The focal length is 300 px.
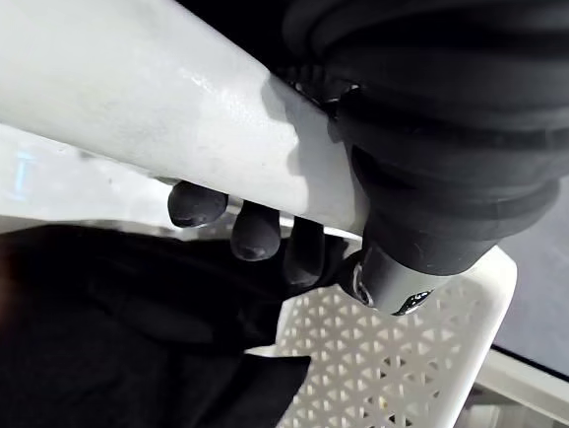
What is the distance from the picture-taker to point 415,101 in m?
0.050

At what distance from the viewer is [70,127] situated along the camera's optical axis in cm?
6.0

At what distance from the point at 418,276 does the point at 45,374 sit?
14.8 centimetres

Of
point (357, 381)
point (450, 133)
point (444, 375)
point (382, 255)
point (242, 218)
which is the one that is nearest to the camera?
point (450, 133)

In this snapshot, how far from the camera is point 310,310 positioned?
0.785 ft

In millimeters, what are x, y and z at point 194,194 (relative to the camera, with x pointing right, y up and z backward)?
(-31, 7, -107)

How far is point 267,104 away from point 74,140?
41 mm

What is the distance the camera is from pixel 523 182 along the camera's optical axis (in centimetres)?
5.2

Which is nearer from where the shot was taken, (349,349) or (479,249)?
(479,249)

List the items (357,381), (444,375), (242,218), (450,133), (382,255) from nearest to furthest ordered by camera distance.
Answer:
(450,133), (382,255), (242,218), (444,375), (357,381)

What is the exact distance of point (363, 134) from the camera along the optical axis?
6.2 cm

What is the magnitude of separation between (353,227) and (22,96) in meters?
0.078

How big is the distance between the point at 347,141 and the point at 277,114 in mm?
18

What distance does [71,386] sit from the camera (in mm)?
127

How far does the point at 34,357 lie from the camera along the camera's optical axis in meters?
0.126

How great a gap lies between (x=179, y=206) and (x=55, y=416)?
0.095 m

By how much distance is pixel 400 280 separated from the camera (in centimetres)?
8.2

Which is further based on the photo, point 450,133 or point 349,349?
point 349,349

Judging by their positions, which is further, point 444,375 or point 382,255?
point 444,375

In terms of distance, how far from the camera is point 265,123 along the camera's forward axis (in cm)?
6.6

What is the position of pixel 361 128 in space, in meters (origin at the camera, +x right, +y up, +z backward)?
(0.016, 0.018, -0.062)

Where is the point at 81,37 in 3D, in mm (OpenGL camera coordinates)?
(-33, 28, -50)

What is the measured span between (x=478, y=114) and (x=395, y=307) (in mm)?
68
